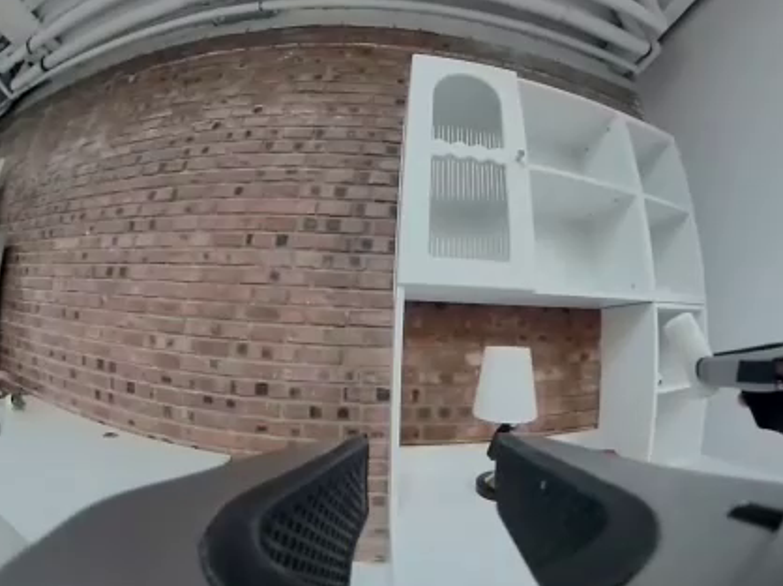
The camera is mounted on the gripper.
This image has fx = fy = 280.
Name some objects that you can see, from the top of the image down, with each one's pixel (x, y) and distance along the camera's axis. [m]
white cabinet: [467, 218], 0.602 m
white table lamp: [506, 390], 0.624 m

